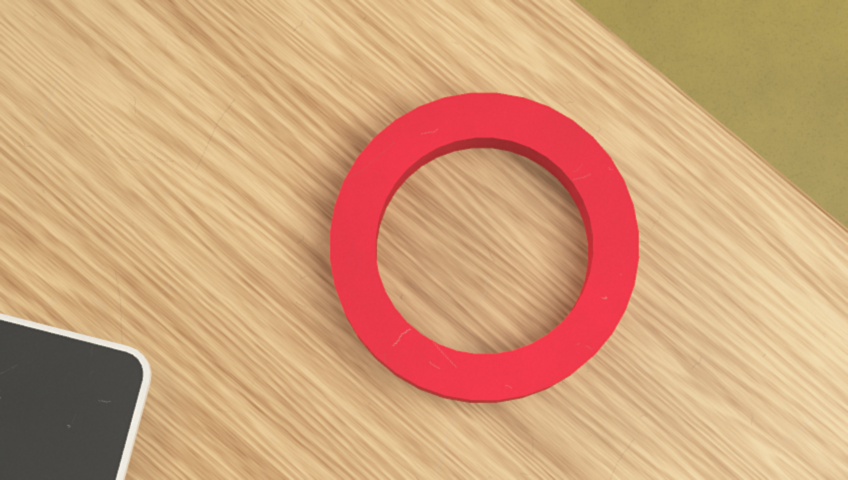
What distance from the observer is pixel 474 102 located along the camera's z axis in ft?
2.60

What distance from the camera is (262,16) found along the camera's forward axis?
821 mm

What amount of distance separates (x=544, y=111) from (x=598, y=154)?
2.4 cm

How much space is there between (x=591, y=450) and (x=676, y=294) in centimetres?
6.4

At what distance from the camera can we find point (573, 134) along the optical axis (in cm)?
79.2

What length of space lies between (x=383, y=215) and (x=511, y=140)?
2.18 inches

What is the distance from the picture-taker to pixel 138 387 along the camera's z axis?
0.80 m

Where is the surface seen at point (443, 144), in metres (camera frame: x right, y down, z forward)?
(0.007, -0.033, 0.792)

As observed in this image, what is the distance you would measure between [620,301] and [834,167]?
94.0 centimetres

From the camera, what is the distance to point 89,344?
799mm

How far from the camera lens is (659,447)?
804mm

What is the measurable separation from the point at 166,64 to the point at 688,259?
0.20 m

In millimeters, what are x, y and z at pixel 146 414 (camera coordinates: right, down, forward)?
(-99, 62, 804)

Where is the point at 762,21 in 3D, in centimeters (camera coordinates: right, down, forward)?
(25.5, -16.5, 170.4)

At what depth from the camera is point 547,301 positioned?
2.657 ft

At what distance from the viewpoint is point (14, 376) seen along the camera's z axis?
0.80 m

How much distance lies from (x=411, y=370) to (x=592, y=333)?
2.52 inches

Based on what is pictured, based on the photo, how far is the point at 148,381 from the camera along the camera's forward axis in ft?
2.62
